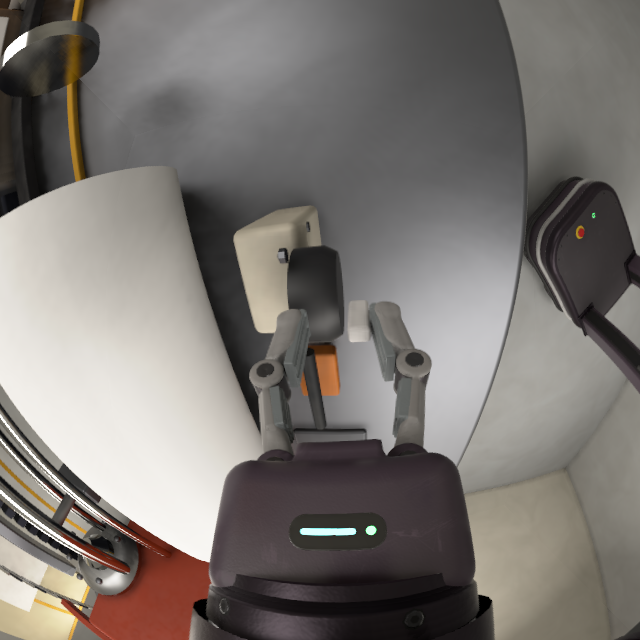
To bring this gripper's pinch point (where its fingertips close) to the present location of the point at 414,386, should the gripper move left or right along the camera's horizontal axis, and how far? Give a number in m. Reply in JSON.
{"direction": "right", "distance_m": 0.022}

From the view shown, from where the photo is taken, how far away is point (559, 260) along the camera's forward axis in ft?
2.240

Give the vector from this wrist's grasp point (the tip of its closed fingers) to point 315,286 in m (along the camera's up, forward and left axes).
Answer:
(0.022, 0.011, 0.011)

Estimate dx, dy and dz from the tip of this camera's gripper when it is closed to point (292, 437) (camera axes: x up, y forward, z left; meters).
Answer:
(-0.034, -0.033, 0.018)

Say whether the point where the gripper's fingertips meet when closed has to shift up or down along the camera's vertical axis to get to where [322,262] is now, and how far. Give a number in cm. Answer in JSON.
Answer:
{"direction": "up", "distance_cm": 3.4}

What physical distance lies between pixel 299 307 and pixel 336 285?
21mm

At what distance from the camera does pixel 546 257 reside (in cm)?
71.6

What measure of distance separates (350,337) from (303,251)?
55 mm

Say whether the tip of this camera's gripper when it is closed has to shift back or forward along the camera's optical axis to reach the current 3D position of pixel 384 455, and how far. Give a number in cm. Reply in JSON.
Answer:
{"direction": "back", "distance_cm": 6.2}

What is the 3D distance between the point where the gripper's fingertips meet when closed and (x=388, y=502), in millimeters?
81

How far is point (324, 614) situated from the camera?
0.076 ft

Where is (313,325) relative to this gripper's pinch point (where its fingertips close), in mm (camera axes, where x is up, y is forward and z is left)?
(3, 17, 12)

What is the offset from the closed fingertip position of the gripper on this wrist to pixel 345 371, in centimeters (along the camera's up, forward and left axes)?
(-6.2, 23.4, -2.5)

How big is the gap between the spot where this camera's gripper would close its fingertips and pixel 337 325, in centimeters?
2.1

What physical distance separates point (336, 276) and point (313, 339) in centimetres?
3.6

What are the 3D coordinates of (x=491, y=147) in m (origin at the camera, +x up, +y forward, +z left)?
(0.172, 0.197, -0.171)

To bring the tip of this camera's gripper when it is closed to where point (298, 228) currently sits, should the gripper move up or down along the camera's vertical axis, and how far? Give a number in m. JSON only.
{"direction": "up", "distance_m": 0.064}

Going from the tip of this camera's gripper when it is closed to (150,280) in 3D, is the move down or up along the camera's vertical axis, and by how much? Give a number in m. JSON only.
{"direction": "up", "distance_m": 0.031}

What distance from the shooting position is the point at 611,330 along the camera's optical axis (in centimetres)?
59.9

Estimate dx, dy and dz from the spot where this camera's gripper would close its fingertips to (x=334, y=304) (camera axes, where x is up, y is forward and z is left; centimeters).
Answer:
(1.3, 1.4, 0.1)
